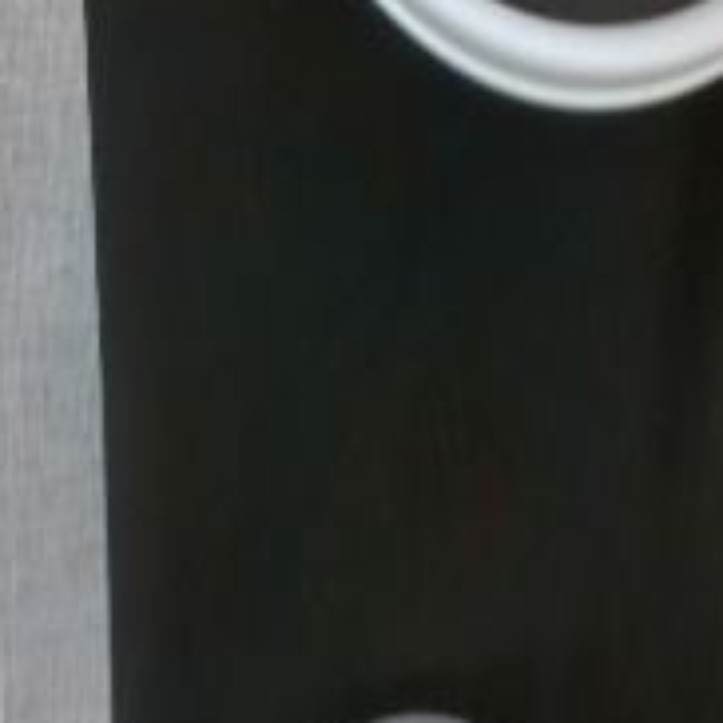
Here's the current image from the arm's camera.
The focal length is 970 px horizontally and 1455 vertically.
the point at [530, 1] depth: 0.404 meters
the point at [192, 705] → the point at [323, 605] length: 0.056 meters
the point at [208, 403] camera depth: 0.390 meters
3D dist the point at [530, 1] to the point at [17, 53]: 0.211 meters
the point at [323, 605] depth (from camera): 0.387 meters
